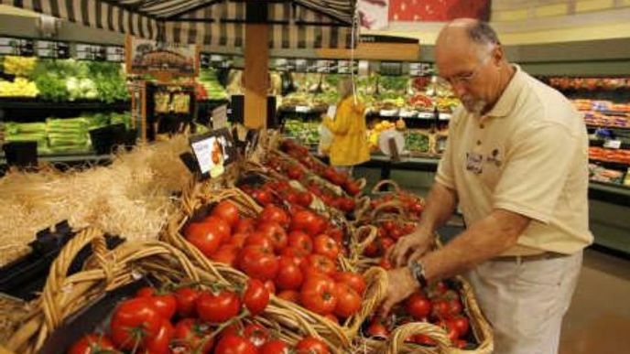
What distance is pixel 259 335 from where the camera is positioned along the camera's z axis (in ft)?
4.43

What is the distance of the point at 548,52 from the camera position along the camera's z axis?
7.21 meters

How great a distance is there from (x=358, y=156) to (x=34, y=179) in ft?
17.3

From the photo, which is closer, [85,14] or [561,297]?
[561,297]

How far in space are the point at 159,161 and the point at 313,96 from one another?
20.1 ft

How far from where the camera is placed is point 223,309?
1332 millimetres

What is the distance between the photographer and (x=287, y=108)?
8.11 metres

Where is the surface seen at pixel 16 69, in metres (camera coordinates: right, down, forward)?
(-3.36, -1.21, 6.10)

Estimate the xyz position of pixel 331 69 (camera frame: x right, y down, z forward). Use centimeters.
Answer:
(27, -173, 867)

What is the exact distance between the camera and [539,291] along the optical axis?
2156 millimetres

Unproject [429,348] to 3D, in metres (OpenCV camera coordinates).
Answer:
(0.35, 0.52, 1.65)

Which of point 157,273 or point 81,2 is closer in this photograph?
point 157,273

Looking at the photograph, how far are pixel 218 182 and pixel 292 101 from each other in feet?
19.4

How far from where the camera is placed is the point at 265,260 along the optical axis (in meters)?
1.65

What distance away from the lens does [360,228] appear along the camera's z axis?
2719 mm

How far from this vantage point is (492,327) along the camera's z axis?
2.21 metres

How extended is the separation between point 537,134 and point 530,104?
0.14m

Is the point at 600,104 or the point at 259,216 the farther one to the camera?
the point at 600,104

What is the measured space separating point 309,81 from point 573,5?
388 cm

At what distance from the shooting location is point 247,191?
2527 millimetres

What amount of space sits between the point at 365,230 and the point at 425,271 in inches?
29.5

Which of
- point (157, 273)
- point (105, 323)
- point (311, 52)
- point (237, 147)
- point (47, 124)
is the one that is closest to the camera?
point (105, 323)

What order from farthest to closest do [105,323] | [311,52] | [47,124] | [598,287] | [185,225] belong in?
[311,52] > [47,124] > [598,287] > [185,225] > [105,323]
